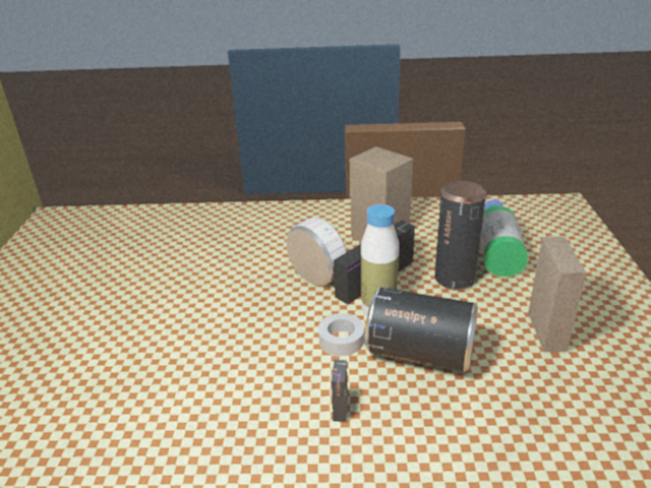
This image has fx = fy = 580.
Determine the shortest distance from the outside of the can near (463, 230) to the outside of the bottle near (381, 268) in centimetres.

6.9

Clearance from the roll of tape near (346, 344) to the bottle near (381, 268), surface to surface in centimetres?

2.7

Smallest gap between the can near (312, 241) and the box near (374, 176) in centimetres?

8.9

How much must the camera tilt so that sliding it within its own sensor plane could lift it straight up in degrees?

32

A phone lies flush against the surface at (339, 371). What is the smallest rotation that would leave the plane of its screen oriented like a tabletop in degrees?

1

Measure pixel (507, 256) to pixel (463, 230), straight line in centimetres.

9.6

